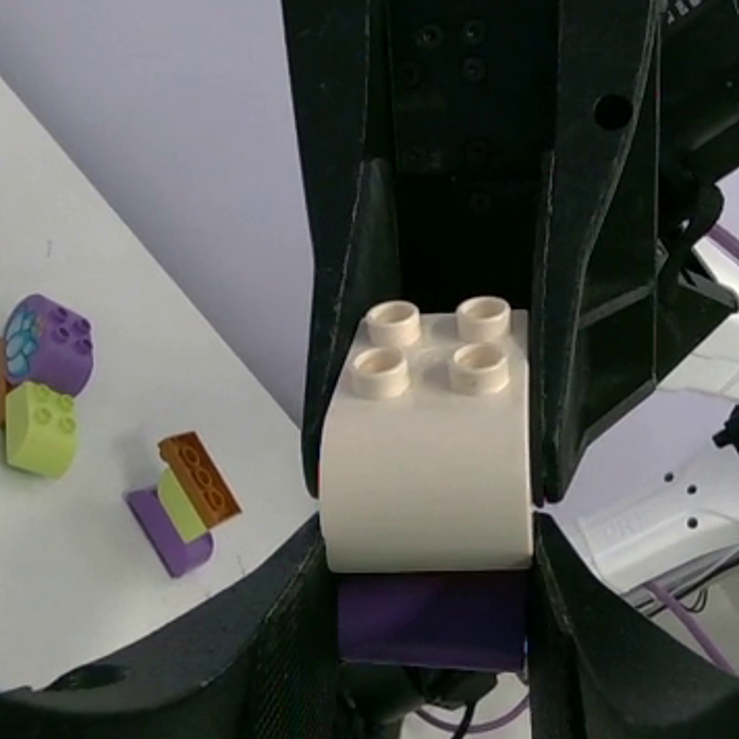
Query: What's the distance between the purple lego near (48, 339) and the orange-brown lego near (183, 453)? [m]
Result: Around 0.103 m.
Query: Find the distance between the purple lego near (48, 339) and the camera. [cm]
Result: Close to 46.9 cm.
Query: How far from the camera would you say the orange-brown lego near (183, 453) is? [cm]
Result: Looks like 51.5 cm.
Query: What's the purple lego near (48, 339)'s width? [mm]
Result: Approximately 49 mm.
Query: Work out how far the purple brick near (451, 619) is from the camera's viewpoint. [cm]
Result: 12.9 cm, roughly.
